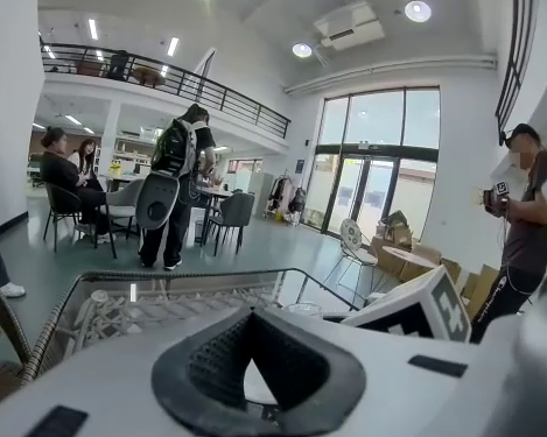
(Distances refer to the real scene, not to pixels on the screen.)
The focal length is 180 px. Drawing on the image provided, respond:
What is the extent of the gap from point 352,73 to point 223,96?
3387 millimetres

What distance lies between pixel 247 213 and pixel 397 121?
429.8cm

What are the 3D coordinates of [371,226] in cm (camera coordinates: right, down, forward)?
(235.0, 18.0, 403.2)

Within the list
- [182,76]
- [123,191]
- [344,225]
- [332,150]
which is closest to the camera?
[123,191]

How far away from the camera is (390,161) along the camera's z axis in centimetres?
376.1

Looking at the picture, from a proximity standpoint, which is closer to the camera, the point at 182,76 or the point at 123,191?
the point at 123,191

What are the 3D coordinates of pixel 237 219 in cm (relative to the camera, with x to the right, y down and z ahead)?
(-39.0, 1.1, 188.0)

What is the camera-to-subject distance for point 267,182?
229.80 inches

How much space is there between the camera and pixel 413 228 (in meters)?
3.345

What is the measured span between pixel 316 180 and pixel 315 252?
2823 mm

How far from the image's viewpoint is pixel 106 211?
1.130 meters

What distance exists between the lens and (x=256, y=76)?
452.3 centimetres

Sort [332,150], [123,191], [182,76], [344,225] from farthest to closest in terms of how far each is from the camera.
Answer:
[332,150], [182,76], [344,225], [123,191]

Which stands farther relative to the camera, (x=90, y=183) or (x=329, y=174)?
(x=329, y=174)

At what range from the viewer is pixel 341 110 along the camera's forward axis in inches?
184.75

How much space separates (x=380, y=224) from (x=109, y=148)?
5.716 m

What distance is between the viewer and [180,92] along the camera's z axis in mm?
3526

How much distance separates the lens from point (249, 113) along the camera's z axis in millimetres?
4790

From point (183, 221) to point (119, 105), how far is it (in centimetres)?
351.1

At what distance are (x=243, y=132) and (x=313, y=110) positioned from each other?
2.375 meters

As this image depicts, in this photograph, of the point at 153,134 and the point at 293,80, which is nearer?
the point at 153,134

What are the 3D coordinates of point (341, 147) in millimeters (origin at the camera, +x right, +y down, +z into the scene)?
(1889, -1956, 4645)

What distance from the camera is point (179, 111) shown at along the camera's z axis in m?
3.303
